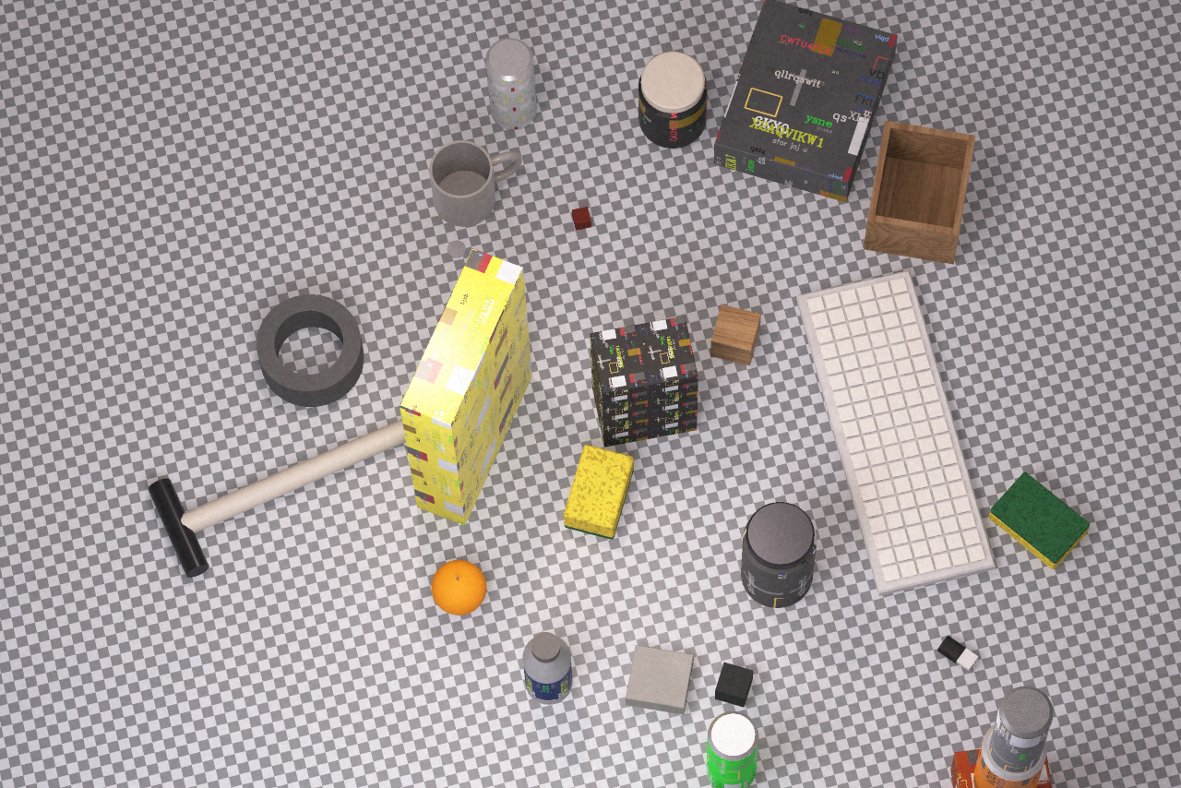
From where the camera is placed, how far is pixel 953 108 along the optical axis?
14.648ft

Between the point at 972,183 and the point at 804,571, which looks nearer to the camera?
the point at 804,571

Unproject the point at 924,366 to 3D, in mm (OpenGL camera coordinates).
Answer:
(367, 30, -4333)

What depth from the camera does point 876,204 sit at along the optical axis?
14.223ft

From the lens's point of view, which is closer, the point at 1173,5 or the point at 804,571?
the point at 804,571

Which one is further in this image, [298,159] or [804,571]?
[298,159]

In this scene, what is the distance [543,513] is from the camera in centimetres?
429.6

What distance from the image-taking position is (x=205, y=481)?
4.316 metres

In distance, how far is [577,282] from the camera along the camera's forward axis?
173.02 inches

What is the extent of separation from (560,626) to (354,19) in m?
0.769

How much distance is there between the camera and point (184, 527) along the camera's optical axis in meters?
4.271

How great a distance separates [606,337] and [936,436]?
15.45 inches

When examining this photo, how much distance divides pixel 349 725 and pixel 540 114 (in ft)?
2.452

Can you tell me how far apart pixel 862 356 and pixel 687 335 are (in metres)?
0.245

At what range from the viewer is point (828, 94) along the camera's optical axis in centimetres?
441.2

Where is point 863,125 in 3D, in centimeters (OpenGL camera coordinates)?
(30.5, 29.9, -439.7)

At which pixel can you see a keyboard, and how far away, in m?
(895, 433), 4.308 m

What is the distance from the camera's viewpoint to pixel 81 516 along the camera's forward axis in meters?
4.304
